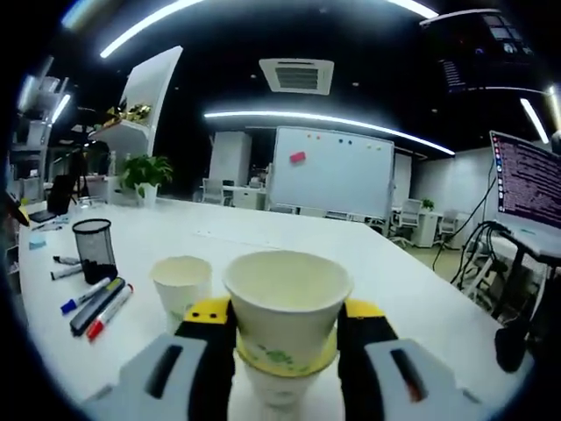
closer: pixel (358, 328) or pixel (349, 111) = pixel (358, 328)
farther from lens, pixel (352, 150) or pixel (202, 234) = pixel (352, 150)
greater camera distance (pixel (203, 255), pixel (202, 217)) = pixel (202, 217)
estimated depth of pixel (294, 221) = 0.93 metres
